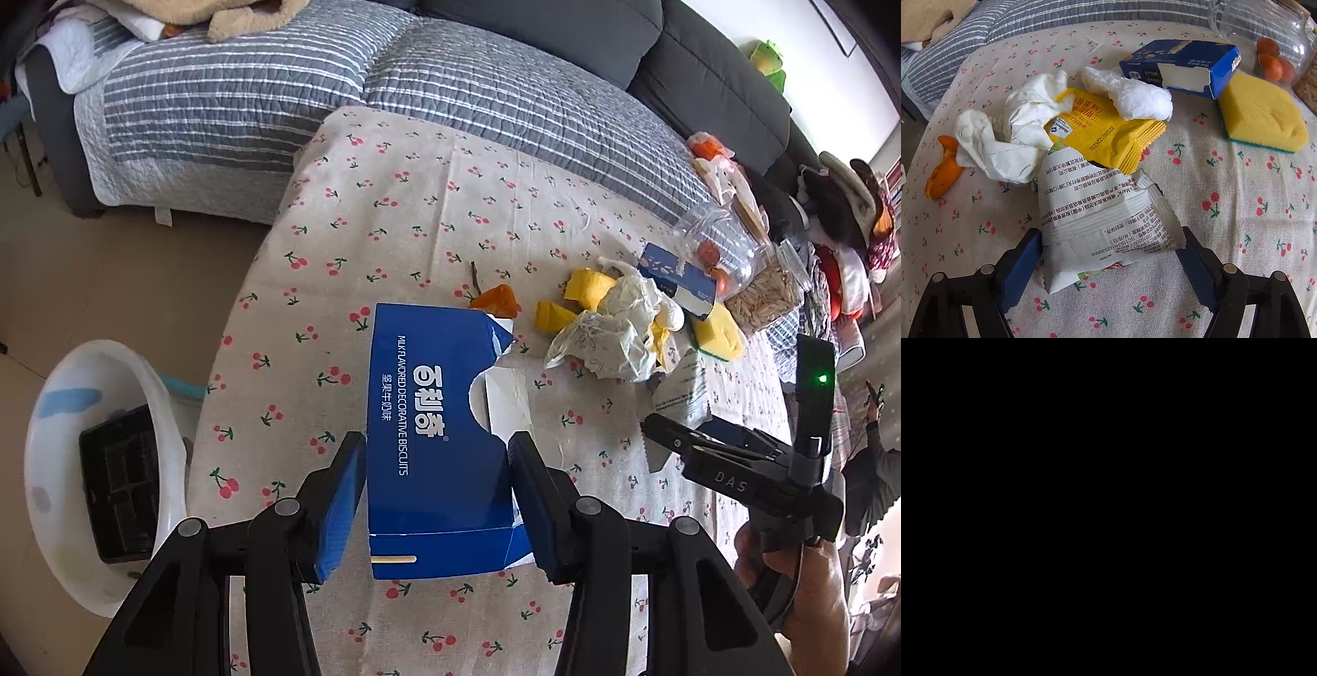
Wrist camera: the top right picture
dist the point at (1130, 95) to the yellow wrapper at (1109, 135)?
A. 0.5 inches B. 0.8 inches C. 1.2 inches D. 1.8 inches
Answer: C.
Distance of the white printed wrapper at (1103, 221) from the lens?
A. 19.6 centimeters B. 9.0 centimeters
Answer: B.
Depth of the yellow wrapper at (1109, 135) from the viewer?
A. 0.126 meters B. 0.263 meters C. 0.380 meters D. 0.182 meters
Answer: A.
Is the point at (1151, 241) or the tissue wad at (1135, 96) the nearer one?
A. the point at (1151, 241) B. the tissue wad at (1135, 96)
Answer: A.
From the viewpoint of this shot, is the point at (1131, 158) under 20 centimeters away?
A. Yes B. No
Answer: A.
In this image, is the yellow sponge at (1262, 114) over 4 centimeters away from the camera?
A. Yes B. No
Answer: A.
